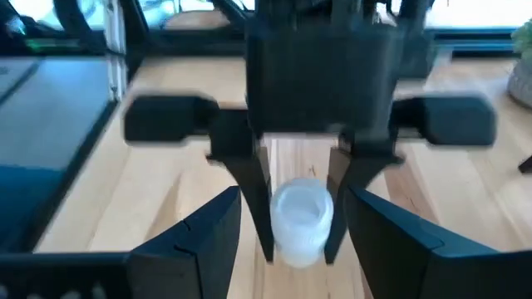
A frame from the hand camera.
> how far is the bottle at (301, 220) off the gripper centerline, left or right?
right: 0.2 inches
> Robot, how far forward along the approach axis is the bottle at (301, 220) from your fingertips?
approximately 0.7 inches
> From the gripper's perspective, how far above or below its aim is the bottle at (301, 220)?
down: 1.0 inches
